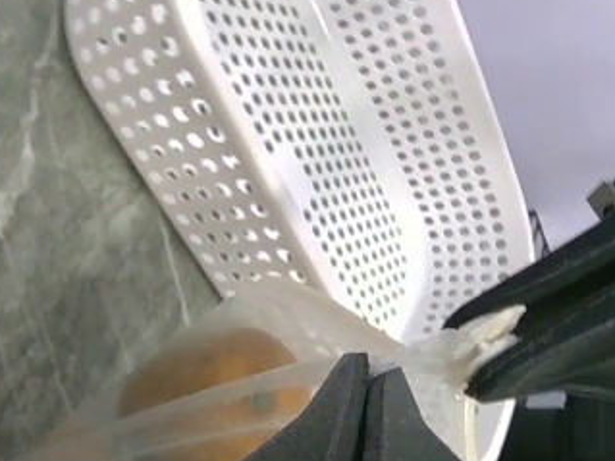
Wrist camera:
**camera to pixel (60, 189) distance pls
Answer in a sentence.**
Along the camera's viewing axis, pixel (60, 189) is 31.7 centimeters out.

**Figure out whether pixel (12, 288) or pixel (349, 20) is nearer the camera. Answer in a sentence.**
When pixel (349, 20) and pixel (12, 288) are compared by distance to the camera, the closer is pixel (12, 288).

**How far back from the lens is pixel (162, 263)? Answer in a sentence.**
The range from the camera to pixel (162, 263) is 35.6 centimeters.

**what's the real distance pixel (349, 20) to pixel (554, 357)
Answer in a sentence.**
The estimated distance from pixel (554, 357) to pixel (349, 20) is 36.1 centimeters.

